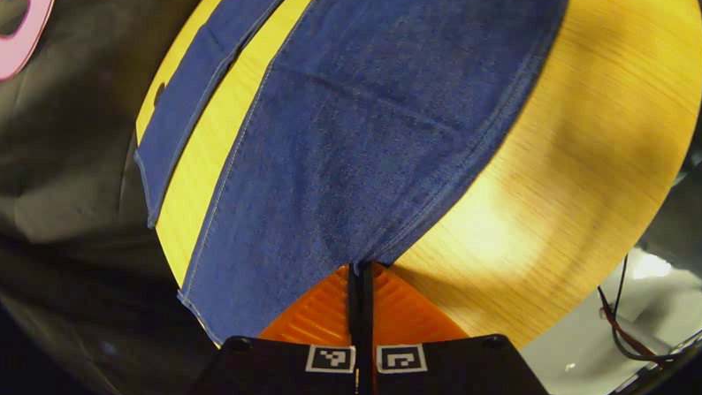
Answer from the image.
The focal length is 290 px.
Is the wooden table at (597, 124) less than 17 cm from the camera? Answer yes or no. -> yes
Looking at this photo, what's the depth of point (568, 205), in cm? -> Around 9.9 cm.
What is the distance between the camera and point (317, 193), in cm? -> It's roughly 17.6 cm from the lens.
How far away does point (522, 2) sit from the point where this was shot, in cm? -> The depth is 10.0 cm.
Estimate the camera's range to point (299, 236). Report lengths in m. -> About 0.184 m.
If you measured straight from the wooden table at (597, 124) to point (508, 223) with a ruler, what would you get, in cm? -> approx 6.9 cm
